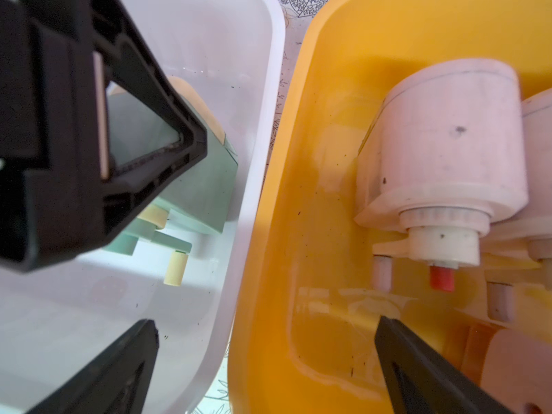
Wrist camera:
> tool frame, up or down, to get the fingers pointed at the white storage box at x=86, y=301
Down
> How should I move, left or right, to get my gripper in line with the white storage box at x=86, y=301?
Left
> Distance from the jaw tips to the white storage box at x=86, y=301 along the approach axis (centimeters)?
6.4 cm
